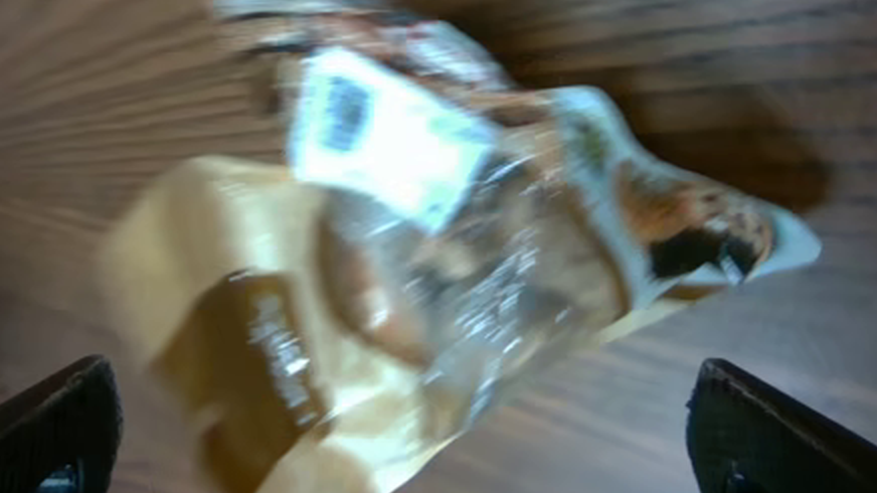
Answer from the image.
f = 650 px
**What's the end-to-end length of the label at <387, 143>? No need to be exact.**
5 centimeters

